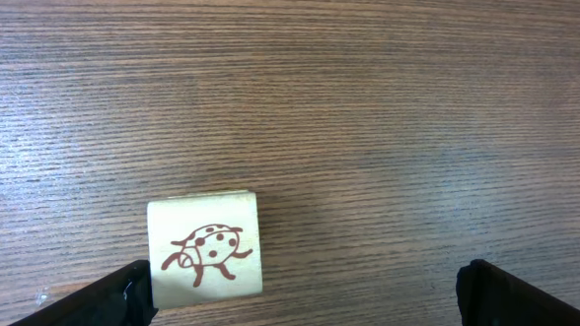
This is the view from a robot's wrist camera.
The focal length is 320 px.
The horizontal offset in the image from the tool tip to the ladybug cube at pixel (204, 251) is 3.0 centimeters to the left.
